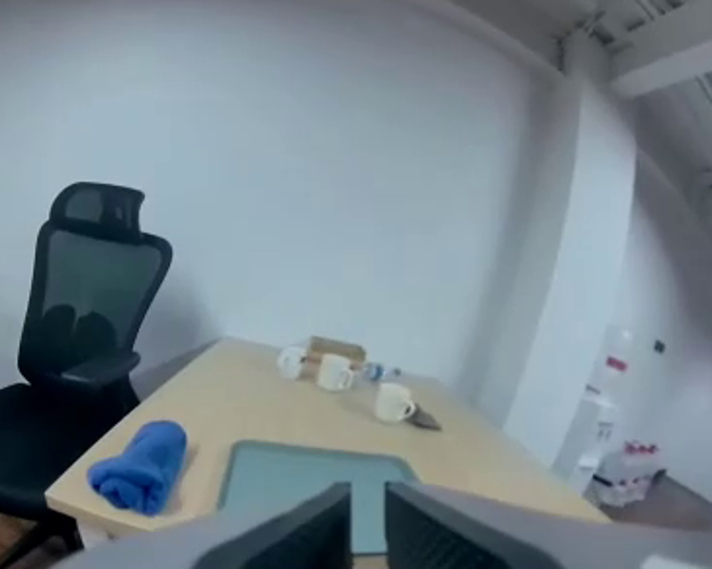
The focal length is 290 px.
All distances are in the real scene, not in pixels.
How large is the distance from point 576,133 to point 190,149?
1.748m

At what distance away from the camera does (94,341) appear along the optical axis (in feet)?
2.281

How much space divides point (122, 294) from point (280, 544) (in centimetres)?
98.2

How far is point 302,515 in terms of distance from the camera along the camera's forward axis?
0.070 meters

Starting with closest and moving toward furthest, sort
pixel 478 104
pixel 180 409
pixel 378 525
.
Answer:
pixel 378 525, pixel 180 409, pixel 478 104

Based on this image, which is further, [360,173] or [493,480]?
[360,173]

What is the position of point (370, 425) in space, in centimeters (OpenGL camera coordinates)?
(4.0, -36.8, -70.9)

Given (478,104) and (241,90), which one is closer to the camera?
(241,90)

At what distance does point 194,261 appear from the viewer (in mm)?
1095

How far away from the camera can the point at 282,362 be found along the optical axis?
0.834m

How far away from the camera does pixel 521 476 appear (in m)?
0.573

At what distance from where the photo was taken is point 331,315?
120.2cm

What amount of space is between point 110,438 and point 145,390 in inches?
32.64

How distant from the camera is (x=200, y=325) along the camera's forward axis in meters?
1.088

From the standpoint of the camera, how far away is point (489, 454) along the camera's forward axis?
670 mm

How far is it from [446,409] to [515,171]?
3.964ft

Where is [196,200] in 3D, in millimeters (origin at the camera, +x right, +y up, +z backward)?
(-631, 354, -1097)

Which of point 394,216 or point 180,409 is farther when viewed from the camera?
point 394,216

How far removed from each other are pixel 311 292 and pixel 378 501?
0.879 metres

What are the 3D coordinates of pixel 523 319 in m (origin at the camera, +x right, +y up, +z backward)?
(0.772, -0.143, -1.248)

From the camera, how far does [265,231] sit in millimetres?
1153

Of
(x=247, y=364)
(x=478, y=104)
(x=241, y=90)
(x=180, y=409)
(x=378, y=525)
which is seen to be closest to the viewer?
(x=378, y=525)

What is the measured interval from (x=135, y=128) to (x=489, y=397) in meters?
2.000
